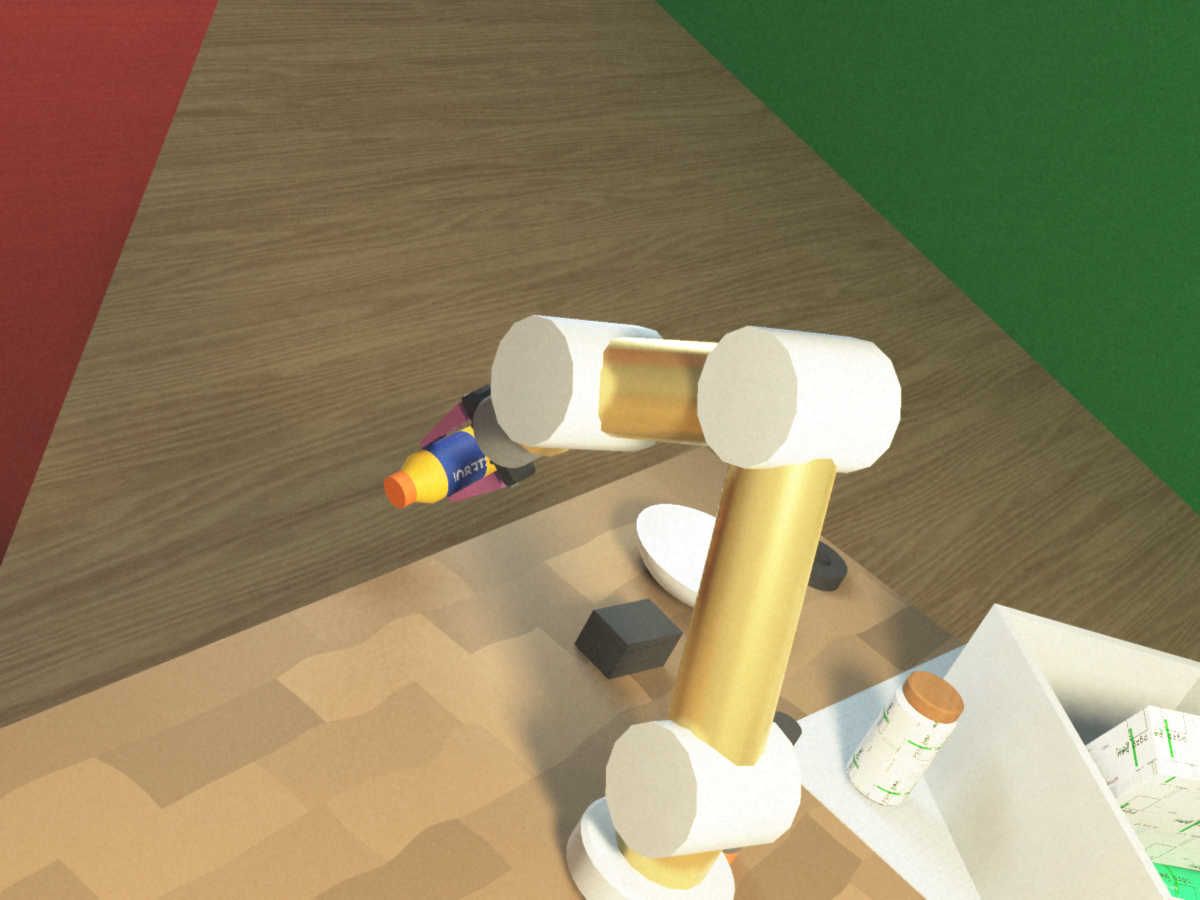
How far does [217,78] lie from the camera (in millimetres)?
4586

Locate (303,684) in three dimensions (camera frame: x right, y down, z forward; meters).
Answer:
(-0.235, 0.186, 1.585)

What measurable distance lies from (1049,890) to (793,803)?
30.2cm

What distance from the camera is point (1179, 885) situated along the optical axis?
69.96 inches

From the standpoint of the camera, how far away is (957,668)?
6.178 feet

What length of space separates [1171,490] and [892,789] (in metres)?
3.566

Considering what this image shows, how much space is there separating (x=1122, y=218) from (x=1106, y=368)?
401 millimetres

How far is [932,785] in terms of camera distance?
73.59 inches

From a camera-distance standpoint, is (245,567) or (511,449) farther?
(245,567)

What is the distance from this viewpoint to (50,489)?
117.86 inches

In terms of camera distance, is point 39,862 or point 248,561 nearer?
point 39,862

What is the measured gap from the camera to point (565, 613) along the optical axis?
1846 millimetres

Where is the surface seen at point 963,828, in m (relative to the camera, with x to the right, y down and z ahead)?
(0.329, 0.343, 1.809)

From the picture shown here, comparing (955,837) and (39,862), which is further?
(955,837)

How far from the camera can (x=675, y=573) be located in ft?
6.533

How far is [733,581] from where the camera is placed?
1452 mm

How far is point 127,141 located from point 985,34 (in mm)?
3970
